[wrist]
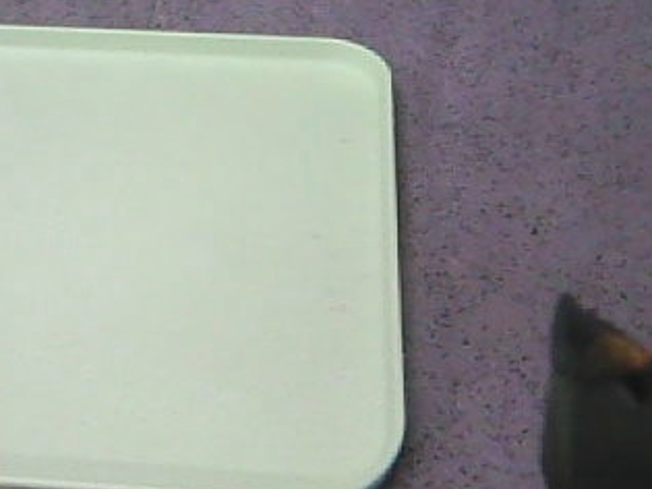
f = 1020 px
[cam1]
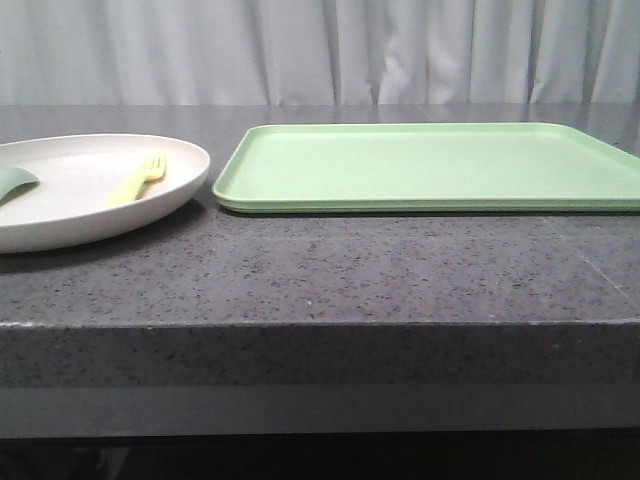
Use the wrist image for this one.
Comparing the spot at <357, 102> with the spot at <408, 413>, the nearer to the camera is the spot at <408, 413>.
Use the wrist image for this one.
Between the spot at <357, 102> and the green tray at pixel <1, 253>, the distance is 7.1 inches.
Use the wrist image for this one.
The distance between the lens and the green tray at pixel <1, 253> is 15.5 inches.
